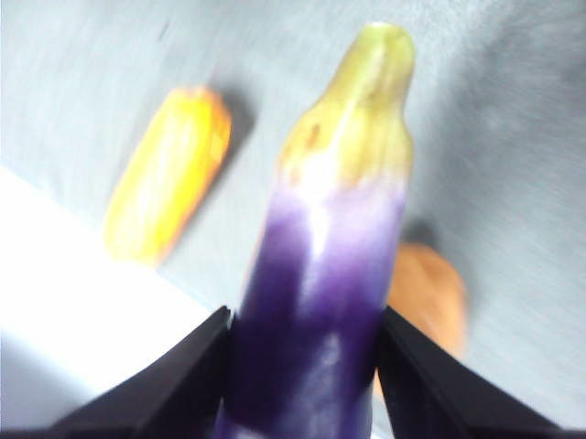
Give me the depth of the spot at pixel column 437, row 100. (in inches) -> 9.9 in.
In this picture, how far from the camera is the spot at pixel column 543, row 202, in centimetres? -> 25.4 cm.
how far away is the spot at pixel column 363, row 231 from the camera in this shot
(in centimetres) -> 9.5 cm.
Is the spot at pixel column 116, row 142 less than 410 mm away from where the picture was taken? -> Yes.
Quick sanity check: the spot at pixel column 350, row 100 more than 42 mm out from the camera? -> Yes.
